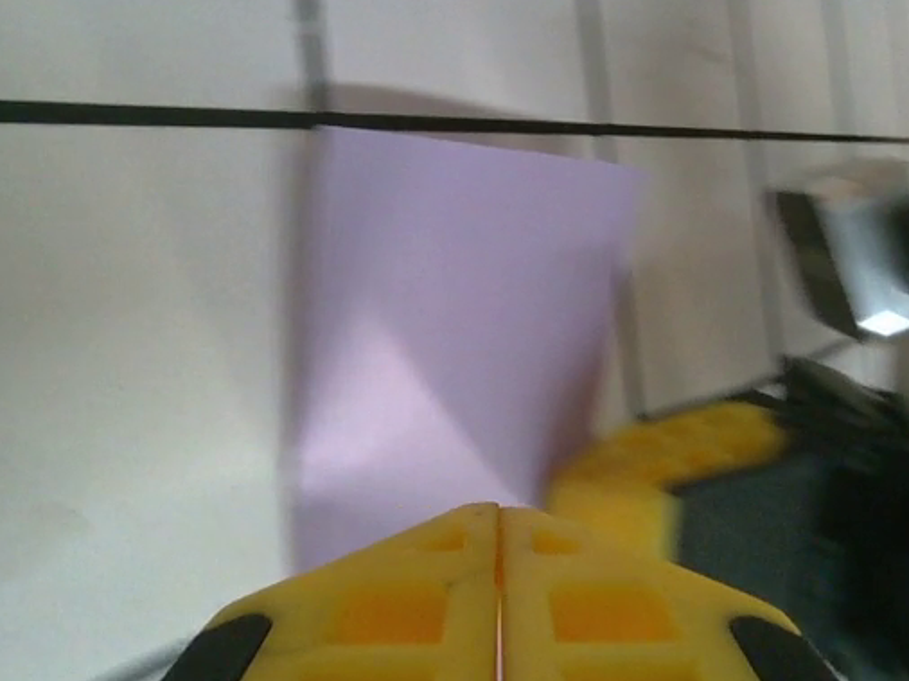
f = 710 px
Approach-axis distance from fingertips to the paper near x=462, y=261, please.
9.7 centimetres
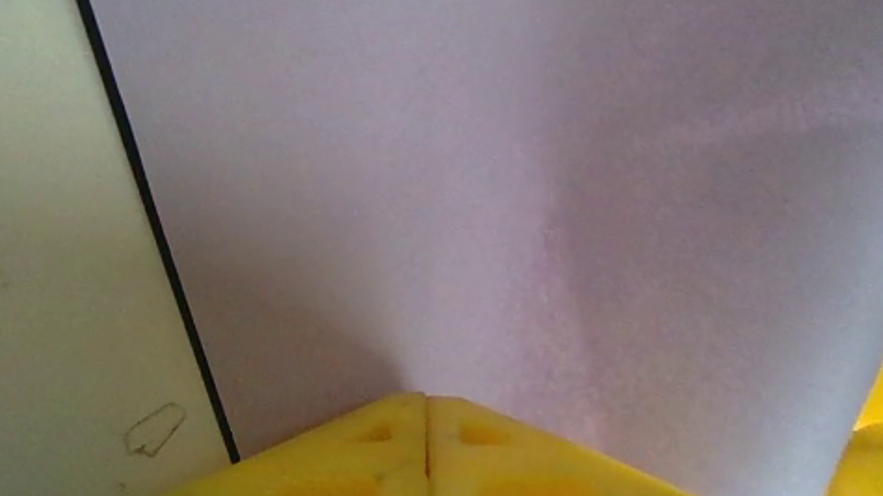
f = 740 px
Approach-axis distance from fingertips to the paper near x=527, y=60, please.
3.3 centimetres
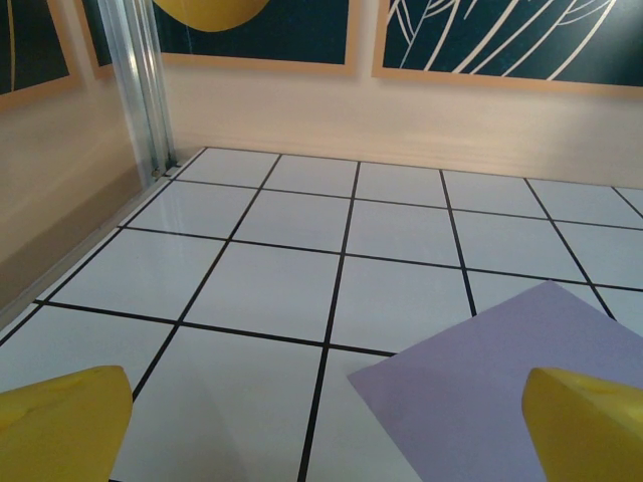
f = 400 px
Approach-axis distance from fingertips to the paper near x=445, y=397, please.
9.5 centimetres
